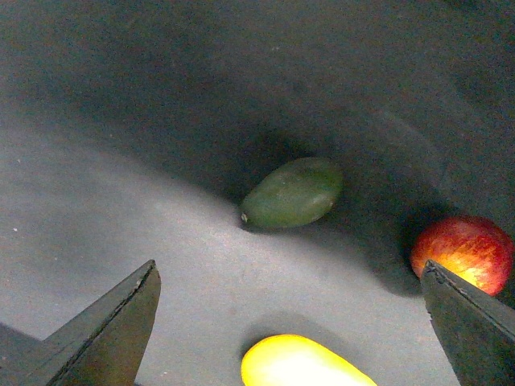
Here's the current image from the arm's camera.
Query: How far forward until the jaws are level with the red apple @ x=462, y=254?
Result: Approximately 130 millimetres.
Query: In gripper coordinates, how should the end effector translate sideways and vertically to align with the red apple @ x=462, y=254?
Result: Go 162 millimetres to the right and 105 millimetres down.
